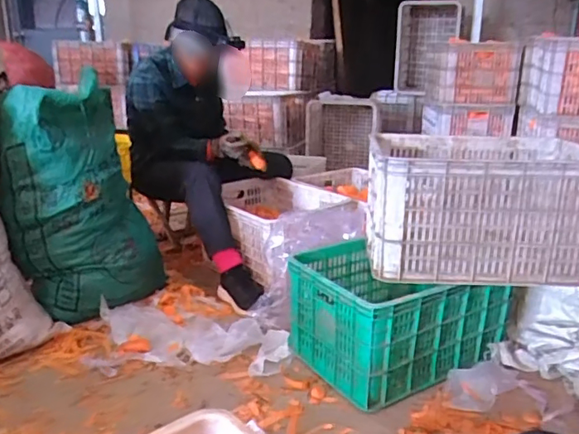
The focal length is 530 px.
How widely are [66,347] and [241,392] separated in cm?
50.4

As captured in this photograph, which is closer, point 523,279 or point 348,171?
point 523,279

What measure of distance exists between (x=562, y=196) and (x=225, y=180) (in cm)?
118.6

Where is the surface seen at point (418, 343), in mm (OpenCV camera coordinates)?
(282, 275, 1136)

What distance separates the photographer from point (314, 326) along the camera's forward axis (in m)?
1.26

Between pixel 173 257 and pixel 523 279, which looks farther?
pixel 173 257

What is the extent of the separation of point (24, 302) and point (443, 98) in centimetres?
179.1

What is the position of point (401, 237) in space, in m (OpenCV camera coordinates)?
(0.243, 0.044, 1.136)

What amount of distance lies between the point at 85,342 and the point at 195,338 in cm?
29.1

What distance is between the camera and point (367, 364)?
1.10m

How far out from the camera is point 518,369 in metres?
1.24

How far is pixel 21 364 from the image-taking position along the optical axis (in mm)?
1315

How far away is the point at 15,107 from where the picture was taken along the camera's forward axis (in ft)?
4.34

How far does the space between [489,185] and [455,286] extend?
234 millimetres

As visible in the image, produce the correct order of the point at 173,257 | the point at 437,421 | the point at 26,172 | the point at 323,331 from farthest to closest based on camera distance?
the point at 173,257 → the point at 26,172 → the point at 323,331 → the point at 437,421

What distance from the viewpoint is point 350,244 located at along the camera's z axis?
139.8 cm

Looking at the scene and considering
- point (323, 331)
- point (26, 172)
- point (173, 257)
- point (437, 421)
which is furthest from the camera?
point (173, 257)

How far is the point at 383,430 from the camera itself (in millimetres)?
1074

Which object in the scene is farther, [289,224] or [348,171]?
[348,171]

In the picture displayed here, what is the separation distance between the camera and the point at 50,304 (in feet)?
4.84

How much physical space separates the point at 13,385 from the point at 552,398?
1.22m

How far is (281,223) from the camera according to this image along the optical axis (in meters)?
1.52

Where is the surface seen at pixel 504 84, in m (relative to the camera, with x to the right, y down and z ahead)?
(0.900, -0.554, 2.180)
